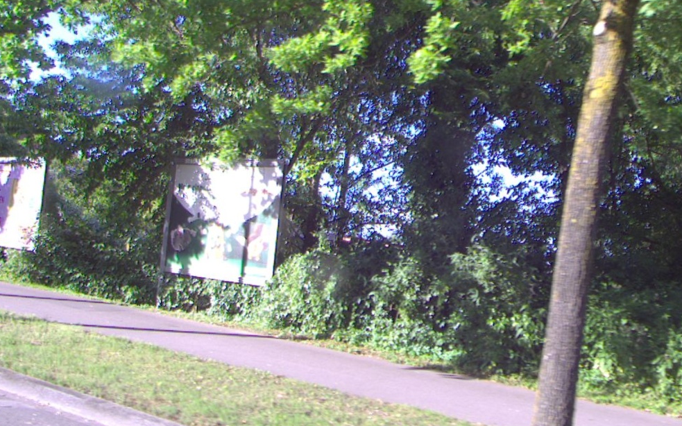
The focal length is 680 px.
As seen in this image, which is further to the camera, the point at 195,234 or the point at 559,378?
the point at 195,234

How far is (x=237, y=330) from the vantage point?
43.0 feet

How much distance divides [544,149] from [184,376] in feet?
24.2

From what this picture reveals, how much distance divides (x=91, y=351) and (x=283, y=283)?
6625mm

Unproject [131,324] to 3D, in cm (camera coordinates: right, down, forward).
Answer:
(-376, 195, 1262)

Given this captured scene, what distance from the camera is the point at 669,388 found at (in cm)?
918

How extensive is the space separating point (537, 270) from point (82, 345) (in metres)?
6.85

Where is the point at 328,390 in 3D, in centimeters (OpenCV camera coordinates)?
(-14, 201, 794)

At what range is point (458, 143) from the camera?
1337 centimetres

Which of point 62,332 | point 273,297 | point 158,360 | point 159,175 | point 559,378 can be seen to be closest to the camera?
point 559,378

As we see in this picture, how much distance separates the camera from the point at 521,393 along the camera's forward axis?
919 centimetres

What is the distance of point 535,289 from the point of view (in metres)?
11.5

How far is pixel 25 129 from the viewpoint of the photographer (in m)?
17.8

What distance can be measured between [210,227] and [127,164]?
387cm

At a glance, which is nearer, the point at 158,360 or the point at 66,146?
the point at 158,360

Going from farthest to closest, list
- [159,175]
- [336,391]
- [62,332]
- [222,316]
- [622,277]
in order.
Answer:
[159,175] > [222,316] > [622,277] > [62,332] > [336,391]

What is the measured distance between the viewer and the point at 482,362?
1087 cm

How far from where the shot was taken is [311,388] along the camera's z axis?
799cm

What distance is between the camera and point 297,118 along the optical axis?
8.37 metres

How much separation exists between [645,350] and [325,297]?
232 inches

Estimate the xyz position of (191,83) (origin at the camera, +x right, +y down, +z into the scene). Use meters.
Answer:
(-1.77, -1.46, 8.59)

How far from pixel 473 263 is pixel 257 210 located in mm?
6209

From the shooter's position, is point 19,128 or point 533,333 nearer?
point 533,333
